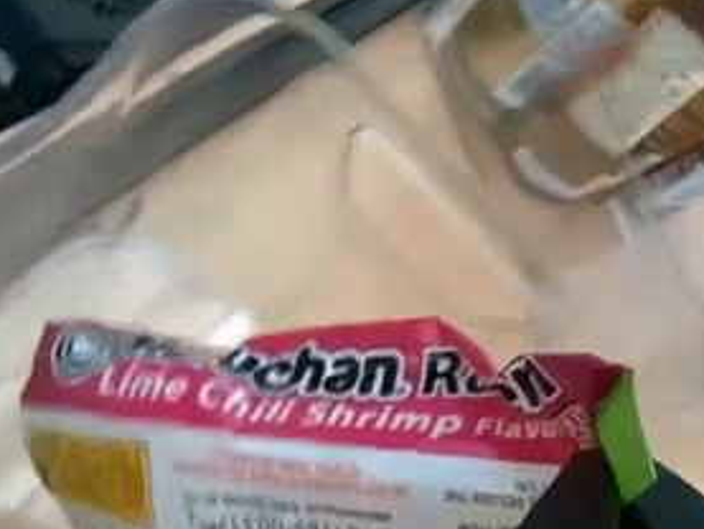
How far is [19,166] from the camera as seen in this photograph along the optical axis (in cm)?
20.4

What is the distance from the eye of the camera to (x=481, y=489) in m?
0.103

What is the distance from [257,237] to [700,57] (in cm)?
18.5

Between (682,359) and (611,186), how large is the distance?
103mm

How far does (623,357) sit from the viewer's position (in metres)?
0.384

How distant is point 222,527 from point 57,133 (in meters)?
0.118

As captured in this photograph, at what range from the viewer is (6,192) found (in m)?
0.217

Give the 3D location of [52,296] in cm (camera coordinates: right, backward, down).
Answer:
(-8.6, -26.4, 1.0)

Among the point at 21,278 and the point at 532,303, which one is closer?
the point at 21,278

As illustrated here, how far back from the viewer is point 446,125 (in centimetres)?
38.2

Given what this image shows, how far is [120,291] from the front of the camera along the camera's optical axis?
27.6cm

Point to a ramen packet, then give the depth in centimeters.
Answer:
[316, 492], 11.3 centimeters

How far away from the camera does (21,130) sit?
0.654 ft

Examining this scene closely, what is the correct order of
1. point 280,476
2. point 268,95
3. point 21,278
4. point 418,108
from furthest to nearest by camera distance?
point 418,108 → point 268,95 → point 21,278 → point 280,476

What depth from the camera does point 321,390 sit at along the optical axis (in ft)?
0.377

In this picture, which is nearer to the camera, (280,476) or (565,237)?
(280,476)

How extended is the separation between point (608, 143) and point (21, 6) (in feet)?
1.453

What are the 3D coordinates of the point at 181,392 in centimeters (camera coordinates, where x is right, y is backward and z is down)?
(-2.3, -12.3, 1.8)
